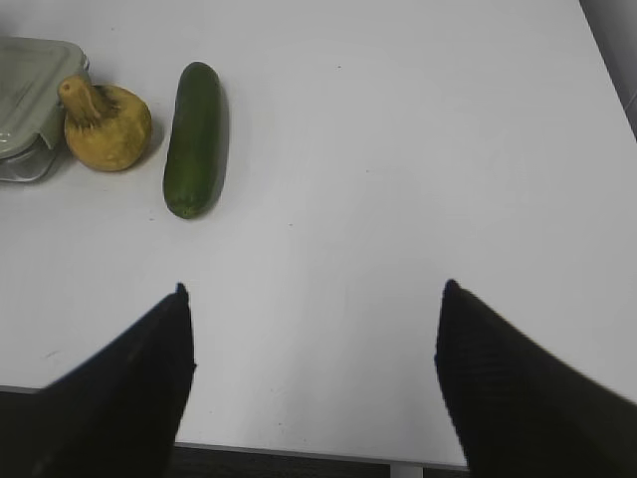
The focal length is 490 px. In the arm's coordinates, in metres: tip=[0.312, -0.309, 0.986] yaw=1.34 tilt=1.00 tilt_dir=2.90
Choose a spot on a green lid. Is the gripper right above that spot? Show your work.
Green lid: at (34, 65)
Spot straight below the gripper: (302, 453)
Offset right in the picture: about -0.233 m
Offset up in the picture: about 0.300 m
Picture right, in the arm's axes = (cos(yaw), sin(yaw)) = (cos(1.34), sin(1.34)) = (0.229, 0.973)
Picture up, in the arm's axes = (-sin(yaw), cos(yaw)) = (-0.973, 0.229)
Move = offset right * picture right + offset up * picture up = -0.233 * (0.229, 0.973) + 0.300 * (-0.973, 0.229) = (-0.345, -0.158) m
Goal = tip + move = (0.312, -0.309) + (-0.345, -0.158) = (-0.033, -0.467) m
Length of the move = sqrt((-0.345)^2 + (-0.158)^2) = 0.379 m
Lined up (within 0.02 m)? 0.379 >= 0.02, so no
